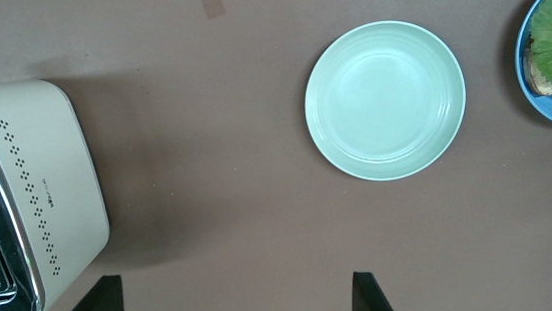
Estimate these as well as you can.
Edge to edge, the mint-green plate spans 20.0cm.
As the crow flies, the toaster at pixel column 24, row 224 to the mint-green plate at pixel column 387, row 91 is 43.0cm.
